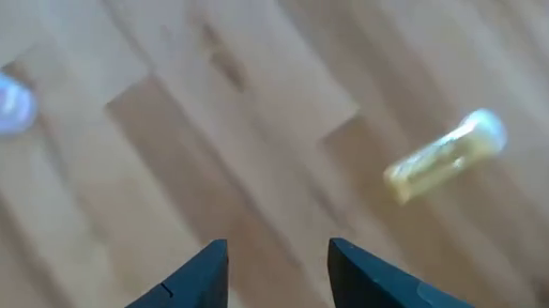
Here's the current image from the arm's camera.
Question: If you measured the yellow bottle at (x=444, y=157) with a tape, what would you get along its longest side? Measure in centimeters. No need to be exact. Digits only.
Answer: 8

Question: the yellow bottle at (x=444, y=157) broader than 4.7 centimeters
Answer: no

Question: How far away from the viewer does the yellow bottle at (x=444, y=157) sit? Measure in centimeters. No need to be exact. Digits only.
Answer: 22

